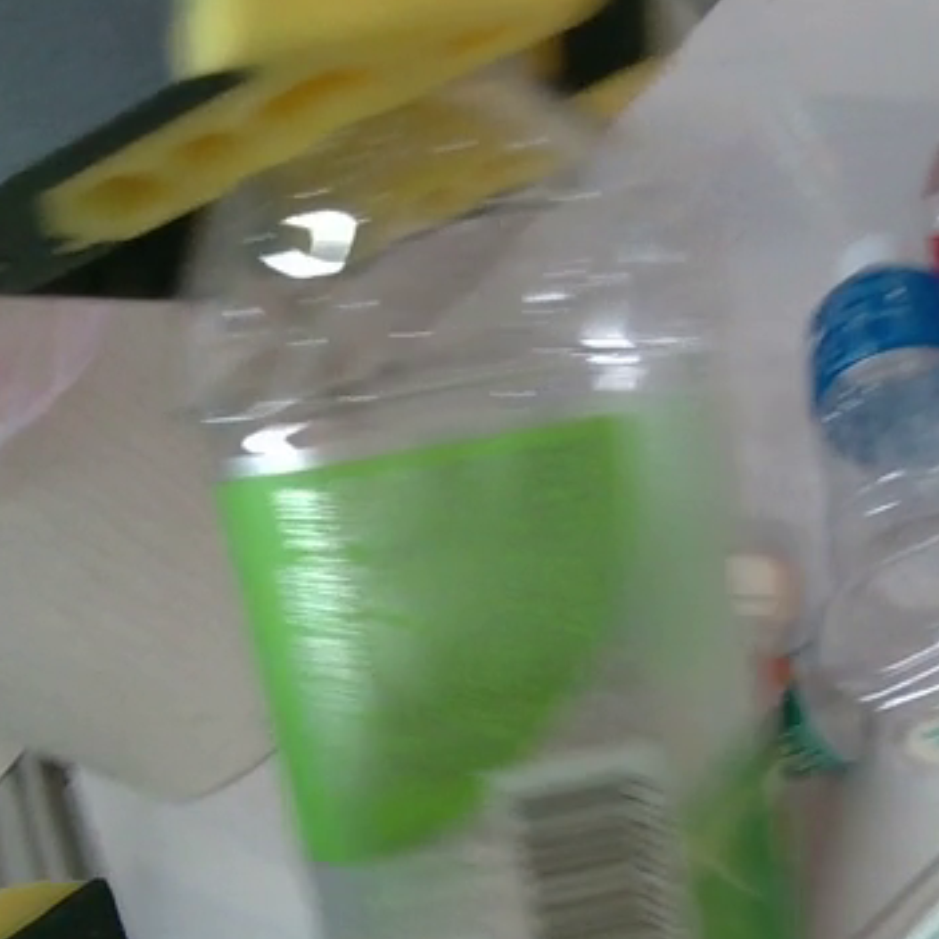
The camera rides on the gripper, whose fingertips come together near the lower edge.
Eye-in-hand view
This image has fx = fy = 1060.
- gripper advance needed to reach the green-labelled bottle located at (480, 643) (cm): 1.9
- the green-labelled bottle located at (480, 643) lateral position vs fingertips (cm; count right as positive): -1.5
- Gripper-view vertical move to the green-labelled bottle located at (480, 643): up
